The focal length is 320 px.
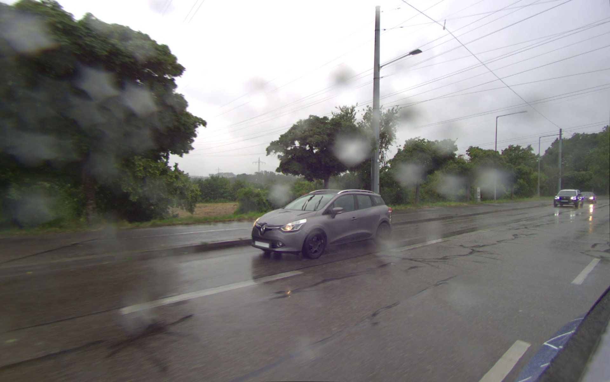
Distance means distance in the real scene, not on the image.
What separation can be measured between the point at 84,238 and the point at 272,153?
934cm

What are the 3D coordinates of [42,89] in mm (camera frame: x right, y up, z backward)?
(-6283, 2273, -7672)

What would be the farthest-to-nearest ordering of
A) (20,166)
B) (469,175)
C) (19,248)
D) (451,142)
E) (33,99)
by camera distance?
(469,175), (451,142), (20,166), (33,99), (19,248)

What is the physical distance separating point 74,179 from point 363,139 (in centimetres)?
1194

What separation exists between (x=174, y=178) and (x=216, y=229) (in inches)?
749

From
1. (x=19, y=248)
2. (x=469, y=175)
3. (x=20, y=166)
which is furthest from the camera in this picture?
(x=469, y=175)

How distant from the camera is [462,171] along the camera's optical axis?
90.3 feet

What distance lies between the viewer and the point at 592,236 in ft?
33.4

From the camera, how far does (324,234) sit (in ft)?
23.0

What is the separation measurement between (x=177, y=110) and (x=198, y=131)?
1.48 meters

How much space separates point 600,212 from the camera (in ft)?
68.4

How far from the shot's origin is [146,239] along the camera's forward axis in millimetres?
7992

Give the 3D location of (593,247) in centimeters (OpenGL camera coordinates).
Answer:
(742, -148, -801)

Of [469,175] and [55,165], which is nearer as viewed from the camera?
[55,165]

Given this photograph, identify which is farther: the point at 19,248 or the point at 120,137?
the point at 120,137

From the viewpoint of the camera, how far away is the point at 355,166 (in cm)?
1847

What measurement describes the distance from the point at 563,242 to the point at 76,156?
1385 centimetres

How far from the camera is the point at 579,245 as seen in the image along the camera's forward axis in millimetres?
8393

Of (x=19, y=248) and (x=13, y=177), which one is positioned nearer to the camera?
(x=19, y=248)

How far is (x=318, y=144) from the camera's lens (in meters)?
14.7

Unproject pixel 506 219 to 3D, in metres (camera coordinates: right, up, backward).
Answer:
(10.19, -1.55, -15.63)

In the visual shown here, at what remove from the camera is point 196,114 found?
1129 cm

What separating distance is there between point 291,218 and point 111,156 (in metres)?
6.23
